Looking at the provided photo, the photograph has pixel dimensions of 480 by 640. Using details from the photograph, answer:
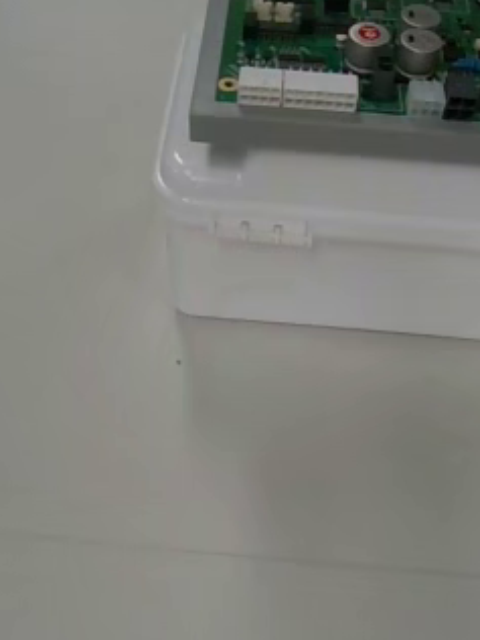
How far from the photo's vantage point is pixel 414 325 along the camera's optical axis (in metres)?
0.442

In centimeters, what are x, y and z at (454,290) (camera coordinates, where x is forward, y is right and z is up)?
(41.1, 11.1, 1.5)

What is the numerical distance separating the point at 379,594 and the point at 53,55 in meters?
0.460

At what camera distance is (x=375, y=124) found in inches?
13.26

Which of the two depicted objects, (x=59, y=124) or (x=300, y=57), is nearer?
(x=300, y=57)

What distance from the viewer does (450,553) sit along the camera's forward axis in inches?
14.82

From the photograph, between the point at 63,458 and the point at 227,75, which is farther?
the point at 63,458

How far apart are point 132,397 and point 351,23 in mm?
218

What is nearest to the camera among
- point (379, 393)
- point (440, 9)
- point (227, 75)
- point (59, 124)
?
point (227, 75)

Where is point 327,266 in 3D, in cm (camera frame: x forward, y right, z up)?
(40.2, 4.4, 2.7)

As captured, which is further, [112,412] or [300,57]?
[112,412]

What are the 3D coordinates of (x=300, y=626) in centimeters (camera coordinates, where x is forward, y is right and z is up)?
(35.3, 2.7, -13.9)

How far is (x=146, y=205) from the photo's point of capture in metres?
0.514

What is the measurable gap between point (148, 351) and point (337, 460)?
0.396 feet

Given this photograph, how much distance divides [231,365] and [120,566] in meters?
0.126

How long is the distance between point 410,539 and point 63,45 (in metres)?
0.453

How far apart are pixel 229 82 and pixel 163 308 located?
0.154 m

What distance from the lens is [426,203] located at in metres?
0.360

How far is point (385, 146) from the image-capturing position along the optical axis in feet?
1.109

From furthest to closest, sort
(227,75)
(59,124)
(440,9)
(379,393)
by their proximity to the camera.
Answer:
(59,124)
(379,393)
(440,9)
(227,75)

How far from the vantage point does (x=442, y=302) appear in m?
0.420

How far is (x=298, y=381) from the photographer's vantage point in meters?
0.435

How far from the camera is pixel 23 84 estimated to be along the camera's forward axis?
1.925ft
